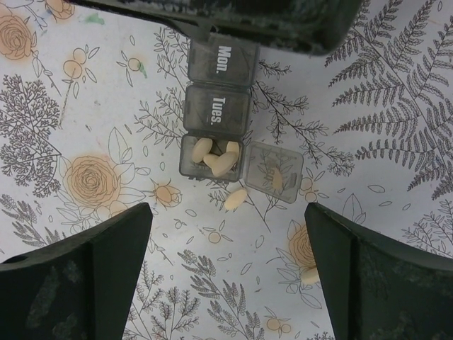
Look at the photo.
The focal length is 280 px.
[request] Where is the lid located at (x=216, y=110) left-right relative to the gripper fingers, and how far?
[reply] Best guess: 6 mm left.
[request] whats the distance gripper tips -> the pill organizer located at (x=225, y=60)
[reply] I estimate 83 mm.
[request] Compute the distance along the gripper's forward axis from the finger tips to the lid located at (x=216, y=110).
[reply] Around 52 mm forward.
